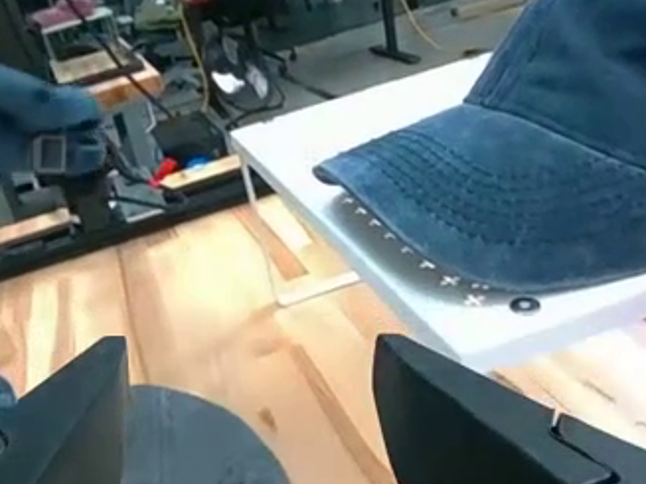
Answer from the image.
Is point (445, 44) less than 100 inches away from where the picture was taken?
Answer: no
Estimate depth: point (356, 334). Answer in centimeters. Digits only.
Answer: 49.6
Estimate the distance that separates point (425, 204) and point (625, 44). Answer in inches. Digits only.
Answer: 3.5
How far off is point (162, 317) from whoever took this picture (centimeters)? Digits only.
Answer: 56.3
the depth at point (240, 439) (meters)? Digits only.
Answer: 0.356
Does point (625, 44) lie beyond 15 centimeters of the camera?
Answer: yes
